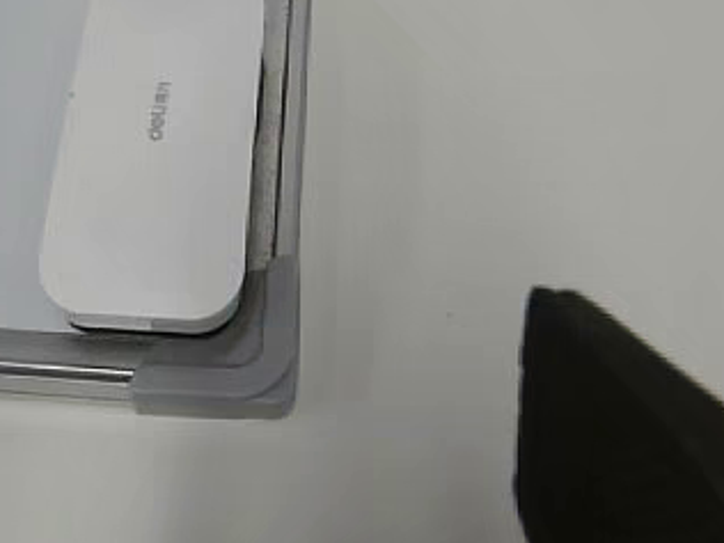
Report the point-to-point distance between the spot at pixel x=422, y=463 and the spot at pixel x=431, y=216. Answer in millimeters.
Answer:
83 mm
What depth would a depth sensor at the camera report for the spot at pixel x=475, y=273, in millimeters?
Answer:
367 mm
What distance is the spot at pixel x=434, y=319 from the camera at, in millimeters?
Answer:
358 mm
